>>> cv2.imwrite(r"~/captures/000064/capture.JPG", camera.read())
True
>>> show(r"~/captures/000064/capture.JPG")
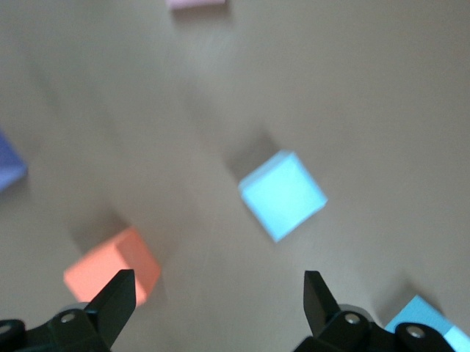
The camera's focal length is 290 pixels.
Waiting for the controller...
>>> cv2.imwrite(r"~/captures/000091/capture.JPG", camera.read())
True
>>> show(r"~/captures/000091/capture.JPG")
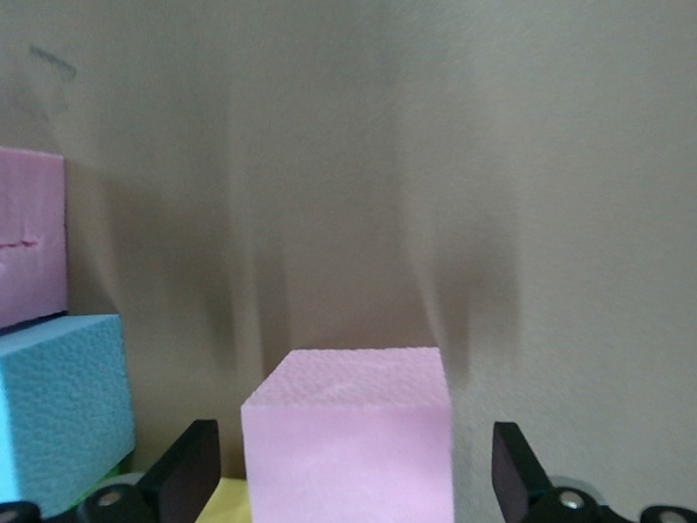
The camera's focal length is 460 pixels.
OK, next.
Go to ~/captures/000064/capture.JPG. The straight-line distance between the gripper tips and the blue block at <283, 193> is 12.8 centimetres.
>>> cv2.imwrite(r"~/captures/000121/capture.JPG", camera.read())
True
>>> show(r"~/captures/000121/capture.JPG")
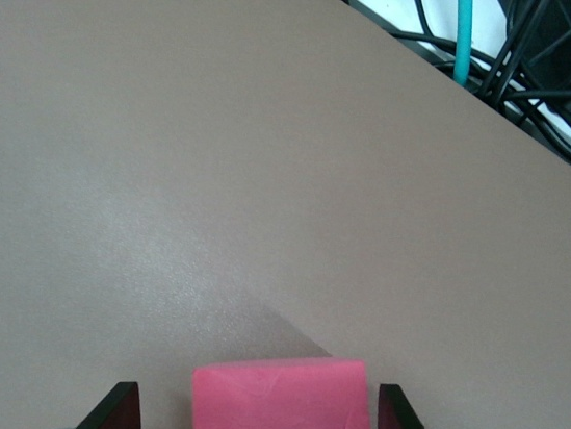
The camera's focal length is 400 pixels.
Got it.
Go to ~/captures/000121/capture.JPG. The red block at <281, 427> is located 3.2 centimetres from the end effector's fingertips.
